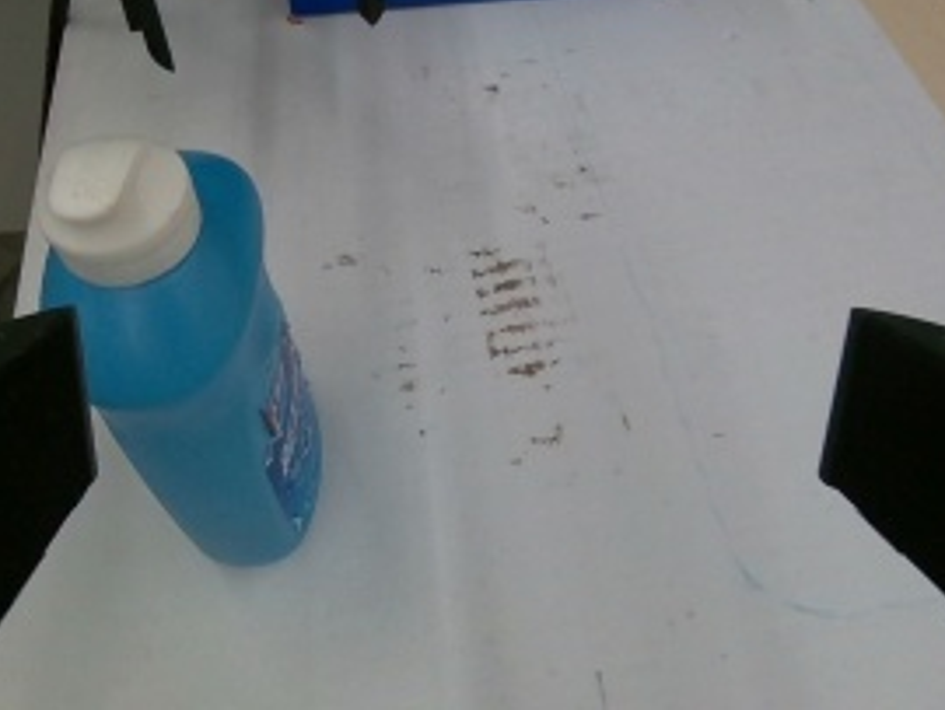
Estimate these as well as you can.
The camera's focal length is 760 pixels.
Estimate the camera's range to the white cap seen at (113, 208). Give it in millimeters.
151 mm
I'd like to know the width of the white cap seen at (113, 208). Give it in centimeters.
3.2 cm
